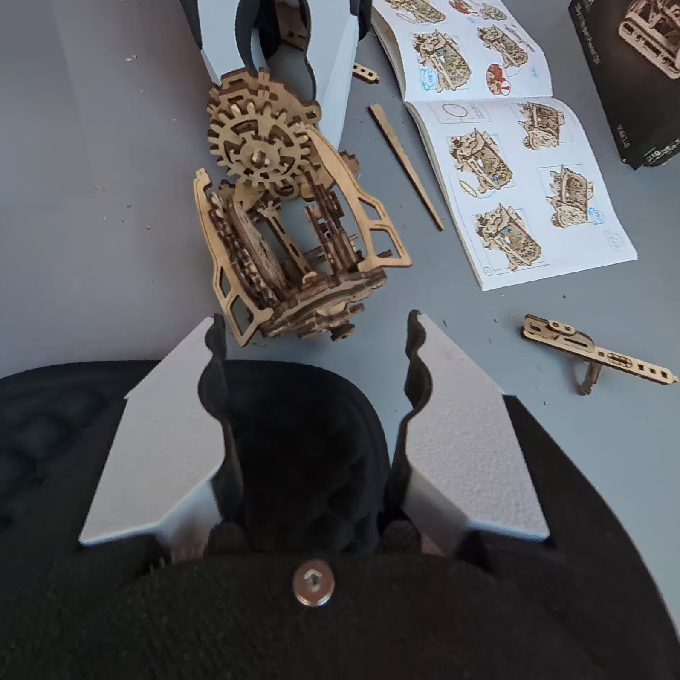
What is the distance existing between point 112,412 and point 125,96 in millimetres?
210

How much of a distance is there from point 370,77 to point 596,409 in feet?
0.89

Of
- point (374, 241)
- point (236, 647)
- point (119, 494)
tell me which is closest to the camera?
point (236, 647)

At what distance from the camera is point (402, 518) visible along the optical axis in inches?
6.00

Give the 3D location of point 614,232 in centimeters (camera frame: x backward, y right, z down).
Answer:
(-26.9, 20.2, -8.0)

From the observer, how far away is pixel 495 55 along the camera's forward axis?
27.8cm

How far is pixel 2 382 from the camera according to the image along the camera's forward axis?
12.5cm

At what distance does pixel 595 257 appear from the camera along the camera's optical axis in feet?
0.84

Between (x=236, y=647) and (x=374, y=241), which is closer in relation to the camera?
(x=236, y=647)

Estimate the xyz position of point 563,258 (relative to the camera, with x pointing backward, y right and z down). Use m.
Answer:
(-0.248, 0.153, -0.056)

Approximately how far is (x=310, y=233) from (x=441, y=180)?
10.3 cm

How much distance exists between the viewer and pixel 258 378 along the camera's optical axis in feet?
0.50

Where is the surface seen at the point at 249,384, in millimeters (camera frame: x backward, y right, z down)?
(-149, -40, 20)

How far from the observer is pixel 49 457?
0.396 ft

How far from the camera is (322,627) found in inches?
1.79

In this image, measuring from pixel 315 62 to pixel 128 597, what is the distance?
20.4cm

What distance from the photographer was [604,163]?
0.29 meters

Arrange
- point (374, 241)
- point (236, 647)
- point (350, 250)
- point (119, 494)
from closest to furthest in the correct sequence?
point (236, 647), point (119, 494), point (350, 250), point (374, 241)

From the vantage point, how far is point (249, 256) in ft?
0.42

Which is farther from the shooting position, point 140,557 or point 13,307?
point 13,307

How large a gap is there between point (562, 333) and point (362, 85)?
0.21 meters

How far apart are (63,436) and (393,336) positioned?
0.16 metres
